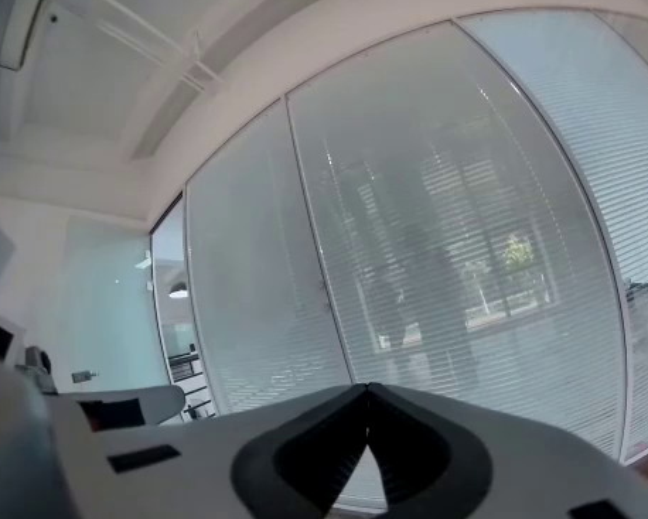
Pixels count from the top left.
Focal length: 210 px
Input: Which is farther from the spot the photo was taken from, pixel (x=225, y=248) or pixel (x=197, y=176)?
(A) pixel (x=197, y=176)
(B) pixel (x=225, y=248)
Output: (A)
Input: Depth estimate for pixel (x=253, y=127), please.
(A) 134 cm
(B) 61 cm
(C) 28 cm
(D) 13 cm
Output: (A)
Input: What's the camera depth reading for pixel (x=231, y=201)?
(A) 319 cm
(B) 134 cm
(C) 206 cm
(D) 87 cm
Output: (B)
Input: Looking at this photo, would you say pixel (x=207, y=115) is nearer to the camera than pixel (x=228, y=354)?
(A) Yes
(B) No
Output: (B)
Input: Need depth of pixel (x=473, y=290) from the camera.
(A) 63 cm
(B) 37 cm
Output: (A)
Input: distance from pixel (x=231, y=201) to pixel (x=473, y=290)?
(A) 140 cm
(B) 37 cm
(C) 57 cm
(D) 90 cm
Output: (A)
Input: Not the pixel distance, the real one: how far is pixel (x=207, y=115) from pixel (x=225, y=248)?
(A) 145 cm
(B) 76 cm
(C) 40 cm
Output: (A)
